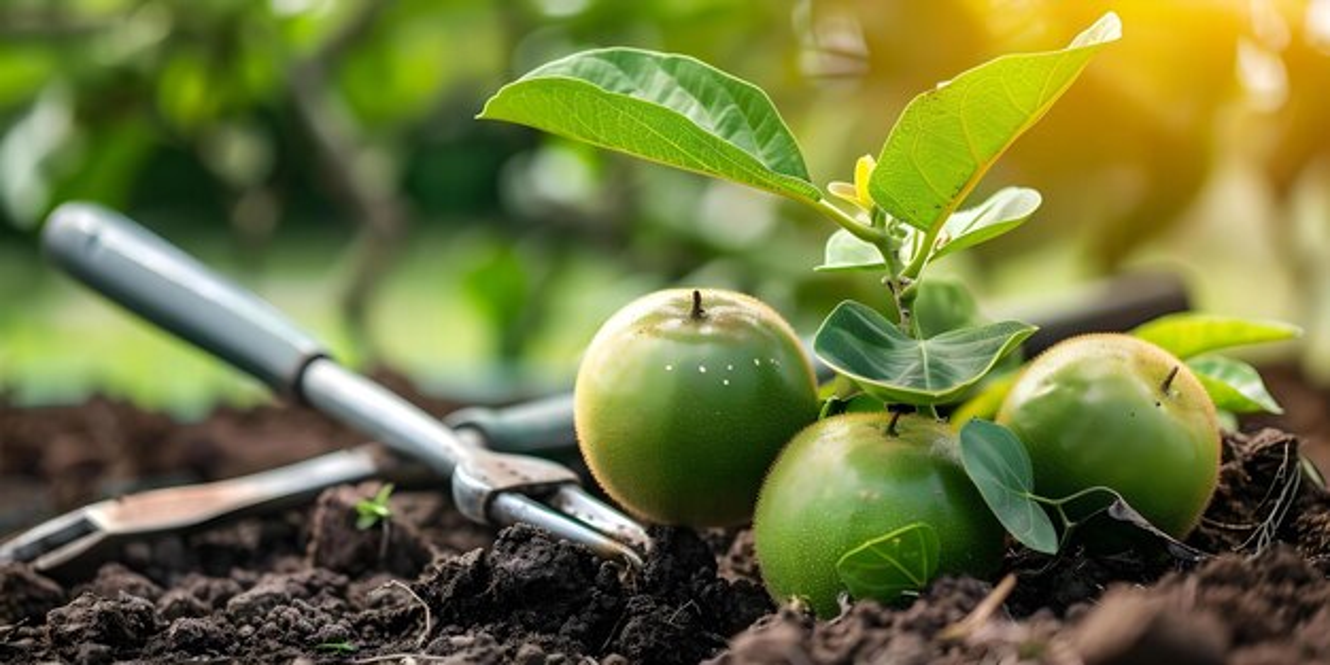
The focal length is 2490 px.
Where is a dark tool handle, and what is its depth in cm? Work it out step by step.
Position in the image: (177, 294)
Edges: (47, 219), (302, 366)
Span in pixels = √((302 − 47)² + (366 − 219)²) = 294 px
Physical span ≈ 11.5 cm
Distance from the camera = focal length × physical span / span in pixels = 2490 × 11.5 / 294 = 97.4 cm
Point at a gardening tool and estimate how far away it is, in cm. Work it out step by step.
Position in the image: (324, 379)
Edges: (47, 222), (638, 557)
Span in pixels = √((638 − 47)² + (557 − 222)²) = 679 px
Physical span ≈ 25.8 cm
Distance from the camera = focal length × physical span / span in pixels = 2490 × 25.8 / 679 = 94.6 cm
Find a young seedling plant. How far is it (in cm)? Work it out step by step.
Position in the image: (908, 345)
Edges: (646, 52), (1175, 536)
Span in pixels = √((1175 − 646)² + (536 − 52)²) = 717 px
Physical span ≈ 19.7 cm
Distance from the camera = focal length × physical span / span in pixels = 2490 × 19.7 / 717 = 68.4 cm
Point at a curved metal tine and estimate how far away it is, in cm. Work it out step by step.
Position in the image: (559, 525)
Edges: (493, 500), (642, 561)
Span in pixels = √((642 − 493)² + (561 − 500)²) = 161 px
Physical span ≈ 5.0 cm
Distance from the camera = focal length × physical span / span in pixels = 2490 × 5.0 / 161 = 77.3 cm
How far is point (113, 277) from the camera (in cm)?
98.3
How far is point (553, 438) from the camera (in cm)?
93.8
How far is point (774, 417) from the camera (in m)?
0.716
